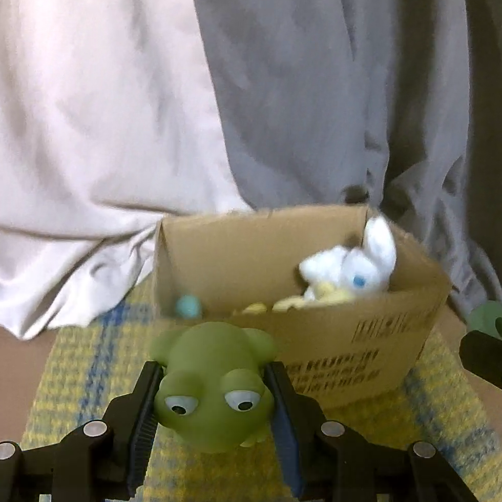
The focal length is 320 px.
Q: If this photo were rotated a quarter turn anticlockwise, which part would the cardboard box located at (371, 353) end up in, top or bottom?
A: top
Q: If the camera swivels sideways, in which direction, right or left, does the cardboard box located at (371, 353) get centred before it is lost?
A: right
